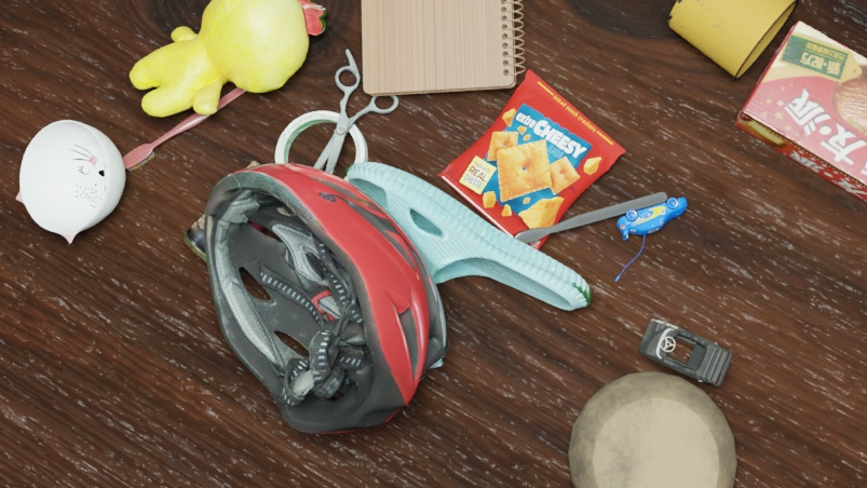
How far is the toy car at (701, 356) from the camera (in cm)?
95.7
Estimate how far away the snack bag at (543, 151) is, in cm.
101.4
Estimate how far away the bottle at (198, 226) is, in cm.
101.1
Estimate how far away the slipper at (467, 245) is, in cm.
96.7
